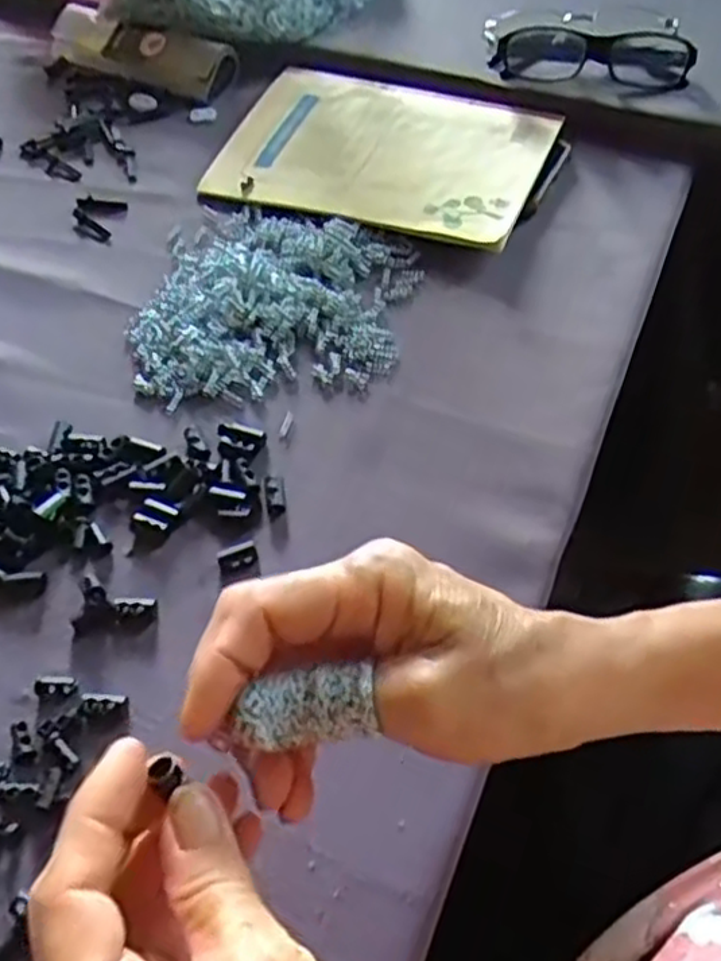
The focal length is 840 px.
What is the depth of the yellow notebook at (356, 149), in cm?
54.5
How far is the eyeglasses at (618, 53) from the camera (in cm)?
56.1
